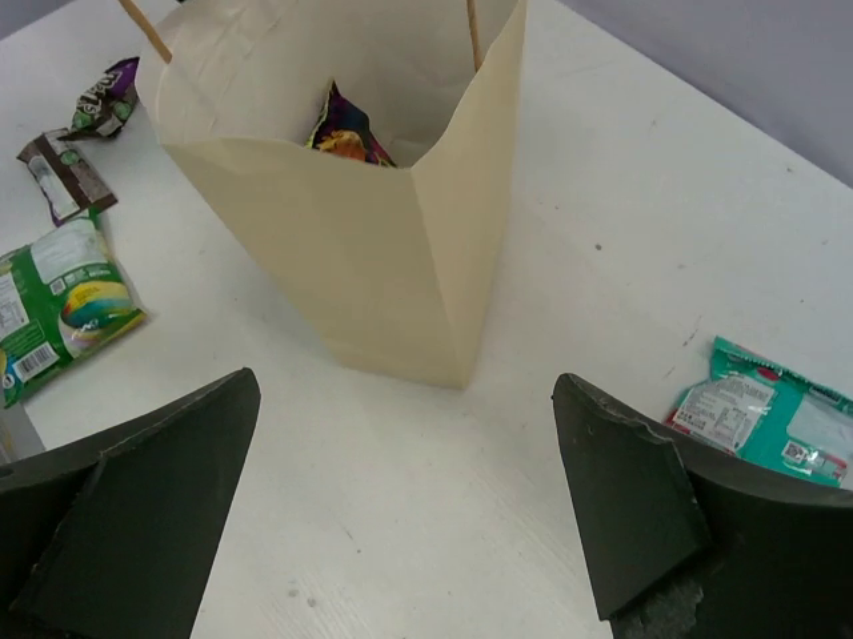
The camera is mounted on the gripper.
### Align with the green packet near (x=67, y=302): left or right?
Left.

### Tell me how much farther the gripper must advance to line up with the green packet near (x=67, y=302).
8.7 in.

